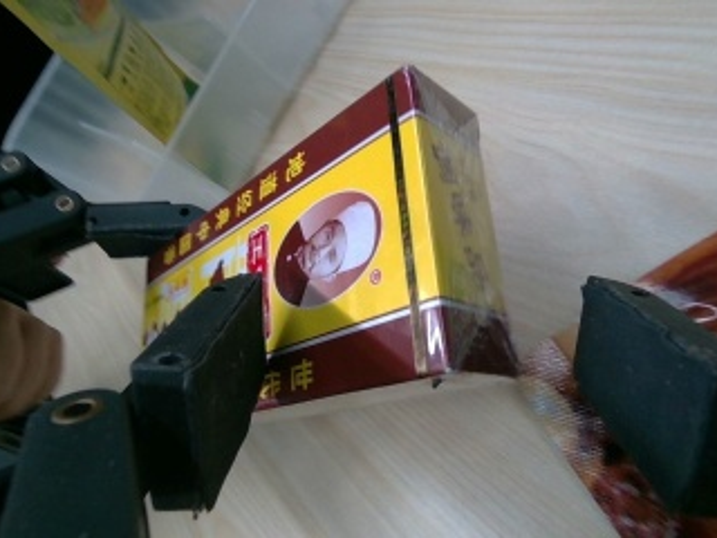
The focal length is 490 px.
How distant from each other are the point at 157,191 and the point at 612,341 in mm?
232

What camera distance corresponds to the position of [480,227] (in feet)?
0.34

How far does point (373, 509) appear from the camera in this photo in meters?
0.16

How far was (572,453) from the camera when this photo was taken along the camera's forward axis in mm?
120

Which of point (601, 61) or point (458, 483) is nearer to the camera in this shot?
point (458, 483)

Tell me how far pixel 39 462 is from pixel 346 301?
0.06 meters

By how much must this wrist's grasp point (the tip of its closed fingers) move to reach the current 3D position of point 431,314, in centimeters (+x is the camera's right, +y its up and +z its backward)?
(0.0, -0.1, 2.9)

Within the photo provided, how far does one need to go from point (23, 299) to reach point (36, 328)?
18 millimetres

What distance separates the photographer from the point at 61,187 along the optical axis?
16.1 cm

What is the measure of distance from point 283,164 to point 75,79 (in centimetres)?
29.6

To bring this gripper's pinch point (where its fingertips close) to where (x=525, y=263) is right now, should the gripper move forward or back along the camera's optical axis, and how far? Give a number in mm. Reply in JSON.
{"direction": "forward", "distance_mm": 44}

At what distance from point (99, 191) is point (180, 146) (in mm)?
143

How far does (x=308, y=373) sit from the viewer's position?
3.95 inches

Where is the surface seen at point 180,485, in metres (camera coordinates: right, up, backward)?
(-0.024, -0.030, -0.067)

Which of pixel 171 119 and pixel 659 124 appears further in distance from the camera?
pixel 171 119

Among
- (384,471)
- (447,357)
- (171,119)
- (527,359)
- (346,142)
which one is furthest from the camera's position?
(171,119)

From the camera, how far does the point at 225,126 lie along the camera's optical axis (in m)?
0.27

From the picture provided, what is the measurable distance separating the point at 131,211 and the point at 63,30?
0.13m

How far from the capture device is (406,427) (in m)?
0.16

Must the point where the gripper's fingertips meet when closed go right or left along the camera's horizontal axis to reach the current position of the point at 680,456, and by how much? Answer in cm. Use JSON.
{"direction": "right", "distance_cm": 3.4}

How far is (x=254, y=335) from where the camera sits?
0.09m

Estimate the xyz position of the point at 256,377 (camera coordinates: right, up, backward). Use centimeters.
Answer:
(-2.1, -2.2, -10.0)

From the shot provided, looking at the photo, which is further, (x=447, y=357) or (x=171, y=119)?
(x=171, y=119)

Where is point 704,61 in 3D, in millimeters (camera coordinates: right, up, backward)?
(105, 63, -143)

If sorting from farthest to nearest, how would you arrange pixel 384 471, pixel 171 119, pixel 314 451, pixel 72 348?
1. pixel 72 348
2. pixel 171 119
3. pixel 314 451
4. pixel 384 471

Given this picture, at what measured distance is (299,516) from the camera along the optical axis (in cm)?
17.5

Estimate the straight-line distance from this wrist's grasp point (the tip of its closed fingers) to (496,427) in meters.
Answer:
0.06
